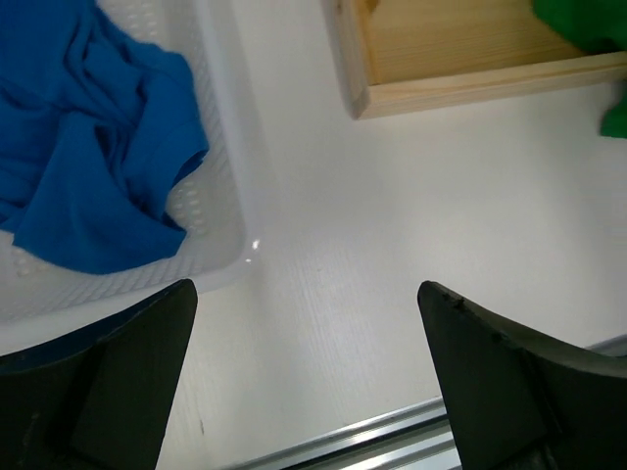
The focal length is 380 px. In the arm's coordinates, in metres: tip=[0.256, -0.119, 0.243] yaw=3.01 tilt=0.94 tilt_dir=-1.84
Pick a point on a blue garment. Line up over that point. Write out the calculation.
Blue garment: pixel (88, 166)
Spot straight below the gripper: (269, 271)
Gap right in the image ≈ -0.148 m
Gap up in the image ≈ 0.084 m
Image right, in the arm's axes = (cos(yaw), sin(yaw)) = (cos(3.01), sin(3.01)) = (-0.991, 0.131)
Image up, in the arm's axes = (-sin(yaw), cos(yaw)) = (-0.131, -0.991)
Move = gap right * image right + gap up * image up = -0.148 * (-0.991, 0.131) + 0.084 * (-0.131, -0.991) = (0.136, -0.103) m
Goal = tip + move = (0.256, -0.119) + (0.136, -0.103) = (0.392, -0.222) m
Distance to move = sqrt(0.136^2 + (-0.103)^2) = 0.171 m
Already lined up (within 0.02 m)? 0.171 >= 0.02, so no
